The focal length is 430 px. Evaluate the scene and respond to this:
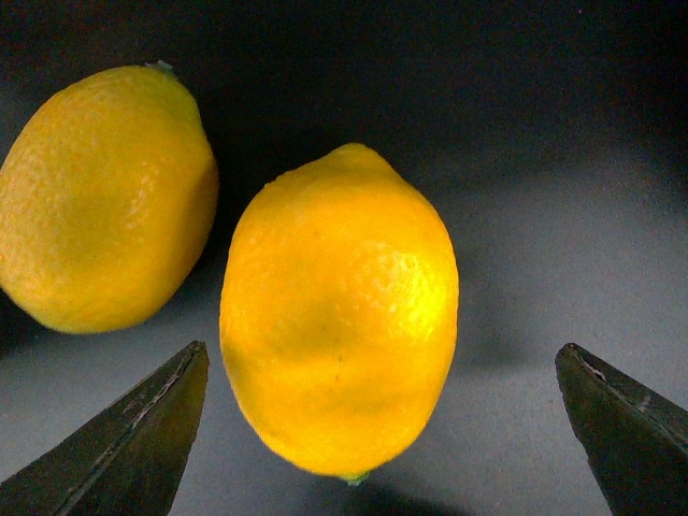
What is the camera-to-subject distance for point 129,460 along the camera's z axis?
70 millimetres

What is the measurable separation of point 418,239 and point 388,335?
0.023 m

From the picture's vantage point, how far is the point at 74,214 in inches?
4.17

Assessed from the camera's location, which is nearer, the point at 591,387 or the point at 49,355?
the point at 591,387

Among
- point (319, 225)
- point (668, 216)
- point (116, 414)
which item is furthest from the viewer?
point (668, 216)

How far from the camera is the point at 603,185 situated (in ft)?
0.461

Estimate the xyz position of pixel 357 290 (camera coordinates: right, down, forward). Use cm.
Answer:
(0.3, 0.6, 9.1)

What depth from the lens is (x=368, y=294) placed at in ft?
0.297

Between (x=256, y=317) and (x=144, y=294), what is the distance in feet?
0.138

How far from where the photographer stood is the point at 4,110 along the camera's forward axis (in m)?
0.164

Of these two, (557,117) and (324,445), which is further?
(557,117)

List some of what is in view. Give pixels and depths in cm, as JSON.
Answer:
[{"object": "dark shelf tray", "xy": [560, 215], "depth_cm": 14.2}, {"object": "bright yellow lemon", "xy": [339, 312], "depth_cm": 9.1}]

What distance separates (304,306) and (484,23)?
4.62 inches

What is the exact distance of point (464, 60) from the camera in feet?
0.469

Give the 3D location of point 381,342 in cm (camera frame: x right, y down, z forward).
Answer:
(0.8, 1.7, 9.1)

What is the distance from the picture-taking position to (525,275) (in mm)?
146

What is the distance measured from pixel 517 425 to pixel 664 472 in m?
0.081

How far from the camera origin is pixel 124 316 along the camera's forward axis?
12.0 centimetres
